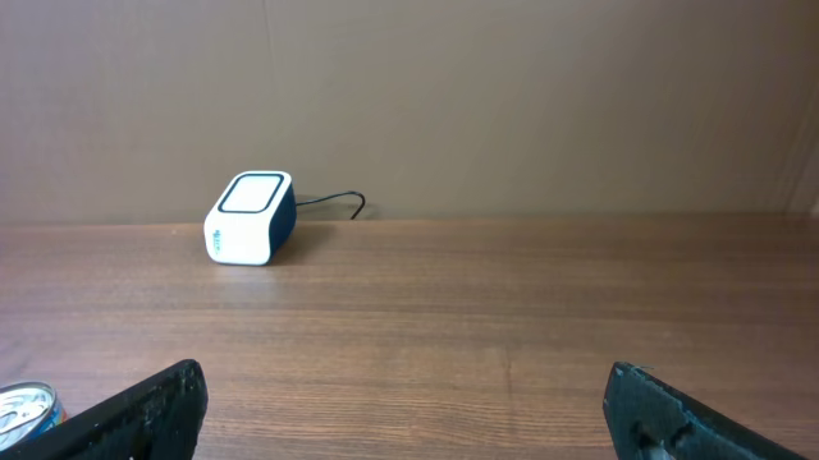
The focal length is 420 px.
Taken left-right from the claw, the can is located 26 cm to the left.
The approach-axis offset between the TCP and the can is 13 cm.
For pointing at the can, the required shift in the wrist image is down.
